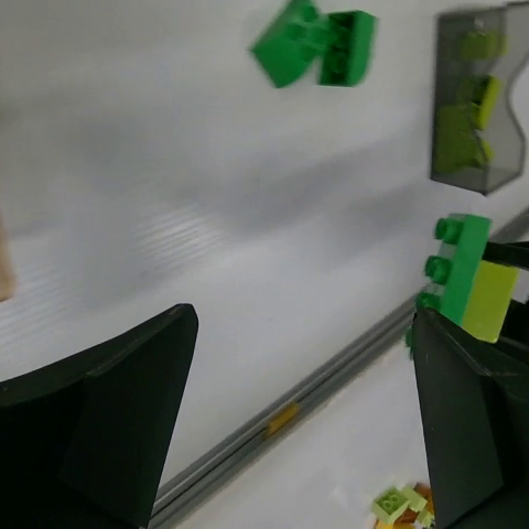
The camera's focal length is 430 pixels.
end effector approach distance the curved green brick at pixel (294,41):
196 mm.
